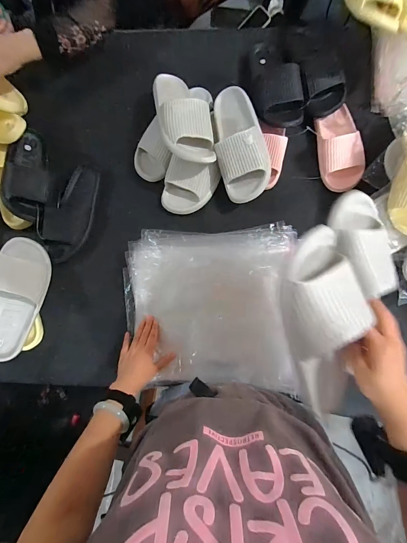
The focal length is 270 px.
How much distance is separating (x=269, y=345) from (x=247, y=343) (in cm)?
4.8

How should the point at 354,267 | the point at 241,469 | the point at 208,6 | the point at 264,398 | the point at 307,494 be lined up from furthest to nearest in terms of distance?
1. the point at 208,6
2. the point at 264,398
3. the point at 354,267
4. the point at 241,469
5. the point at 307,494

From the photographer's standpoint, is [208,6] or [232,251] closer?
[232,251]

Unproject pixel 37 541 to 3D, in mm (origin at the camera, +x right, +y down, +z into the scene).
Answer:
(-185, 300, 302)

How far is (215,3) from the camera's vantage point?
1122mm

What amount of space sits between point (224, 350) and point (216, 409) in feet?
0.82

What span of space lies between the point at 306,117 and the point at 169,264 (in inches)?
19.68

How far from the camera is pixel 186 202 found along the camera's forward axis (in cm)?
67.8

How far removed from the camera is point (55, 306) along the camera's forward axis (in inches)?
26.37

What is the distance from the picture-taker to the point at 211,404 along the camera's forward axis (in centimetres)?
37.6

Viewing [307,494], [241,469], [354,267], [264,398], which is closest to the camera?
[307,494]

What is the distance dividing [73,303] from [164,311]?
24.6 cm

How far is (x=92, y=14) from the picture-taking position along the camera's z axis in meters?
0.67

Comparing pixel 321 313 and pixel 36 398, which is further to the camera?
pixel 36 398

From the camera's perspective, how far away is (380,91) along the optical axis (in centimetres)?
68.3

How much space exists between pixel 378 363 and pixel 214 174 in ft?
1.69

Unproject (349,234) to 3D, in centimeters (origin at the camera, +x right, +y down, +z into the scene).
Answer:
(19.6, -5.0, 36.4)

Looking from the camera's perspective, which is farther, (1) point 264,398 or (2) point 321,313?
(1) point 264,398

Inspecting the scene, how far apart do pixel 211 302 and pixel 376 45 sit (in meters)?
0.79

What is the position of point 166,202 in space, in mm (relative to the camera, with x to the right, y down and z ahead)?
(-93, -175, 686)

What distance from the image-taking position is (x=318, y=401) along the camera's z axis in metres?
0.39

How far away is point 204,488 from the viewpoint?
0.24m

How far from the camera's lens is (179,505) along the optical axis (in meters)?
0.22
